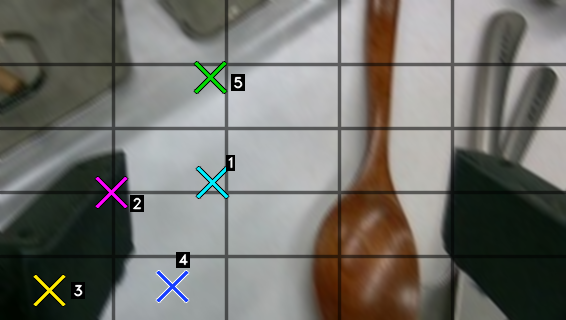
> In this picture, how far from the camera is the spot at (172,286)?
159 millimetres or so.
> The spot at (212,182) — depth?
Its depth is about 175 millimetres.
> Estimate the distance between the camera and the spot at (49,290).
I'd say 63 millimetres.
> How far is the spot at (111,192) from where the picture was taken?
85 millimetres or so.
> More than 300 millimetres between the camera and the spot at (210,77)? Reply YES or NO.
NO.
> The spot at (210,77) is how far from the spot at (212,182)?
My estimate is 48 millimetres.
